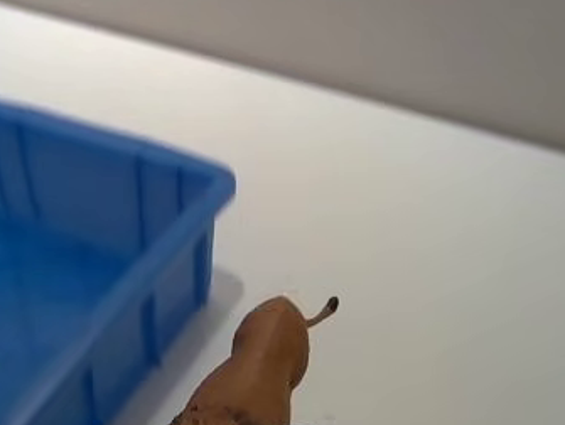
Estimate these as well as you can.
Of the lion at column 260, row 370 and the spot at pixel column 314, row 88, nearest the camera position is the lion at column 260, row 370.
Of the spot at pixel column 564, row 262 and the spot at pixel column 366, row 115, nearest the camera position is the spot at pixel column 564, row 262.
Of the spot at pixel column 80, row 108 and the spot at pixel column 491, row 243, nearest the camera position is the spot at pixel column 491, row 243.
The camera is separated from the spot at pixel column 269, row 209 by 42 centimetres.
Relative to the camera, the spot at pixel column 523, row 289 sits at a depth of 38 centimetres.
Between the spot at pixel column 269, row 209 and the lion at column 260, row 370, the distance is 24 centimetres.
